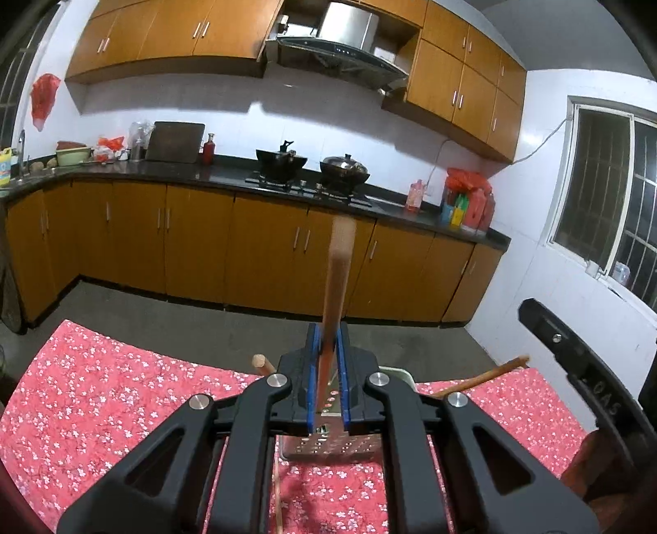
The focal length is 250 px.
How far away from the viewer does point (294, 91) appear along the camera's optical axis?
1433 millimetres

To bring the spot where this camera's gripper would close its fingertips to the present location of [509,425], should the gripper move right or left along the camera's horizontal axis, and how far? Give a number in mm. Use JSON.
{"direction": "right", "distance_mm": 379}

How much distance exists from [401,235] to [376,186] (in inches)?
23.37

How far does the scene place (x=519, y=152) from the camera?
1.480 m

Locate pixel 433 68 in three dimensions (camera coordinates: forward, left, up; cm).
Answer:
(116.8, -68.8, 129.5)

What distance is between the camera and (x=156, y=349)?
3.247 ft

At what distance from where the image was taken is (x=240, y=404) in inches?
2.49

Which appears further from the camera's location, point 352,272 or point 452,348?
point 452,348

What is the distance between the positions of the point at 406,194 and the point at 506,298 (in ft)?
3.742

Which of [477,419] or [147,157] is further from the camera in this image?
[147,157]

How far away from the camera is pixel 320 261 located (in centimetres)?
139.5

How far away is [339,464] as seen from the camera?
26.2 cm

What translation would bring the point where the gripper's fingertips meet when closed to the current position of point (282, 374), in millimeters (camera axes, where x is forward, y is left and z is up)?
(-53, 15, -1)

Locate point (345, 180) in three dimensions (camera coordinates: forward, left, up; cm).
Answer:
(145.4, -10.6, 51.2)

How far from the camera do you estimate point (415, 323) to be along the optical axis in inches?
71.03

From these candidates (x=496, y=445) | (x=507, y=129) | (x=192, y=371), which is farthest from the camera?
(x=507, y=129)

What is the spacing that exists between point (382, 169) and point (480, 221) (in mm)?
882

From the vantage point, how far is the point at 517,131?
56.48 inches

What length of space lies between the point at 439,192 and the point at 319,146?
3.516 feet

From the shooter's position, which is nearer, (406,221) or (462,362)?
(406,221)

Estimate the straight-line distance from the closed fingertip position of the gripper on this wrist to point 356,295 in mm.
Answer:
1432

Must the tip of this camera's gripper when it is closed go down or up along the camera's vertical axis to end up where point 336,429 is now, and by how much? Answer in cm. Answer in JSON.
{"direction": "down", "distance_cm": 12.8}

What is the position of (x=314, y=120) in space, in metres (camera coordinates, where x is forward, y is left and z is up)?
(1.550, 0.090, 1.009)

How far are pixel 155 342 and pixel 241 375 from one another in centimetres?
101.2

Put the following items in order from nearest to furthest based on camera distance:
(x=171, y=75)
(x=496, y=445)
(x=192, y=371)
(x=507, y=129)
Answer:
1. (x=496, y=445)
2. (x=192, y=371)
3. (x=171, y=75)
4. (x=507, y=129)

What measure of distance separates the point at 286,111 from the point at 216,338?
1.496 m

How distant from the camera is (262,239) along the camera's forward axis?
1275 millimetres
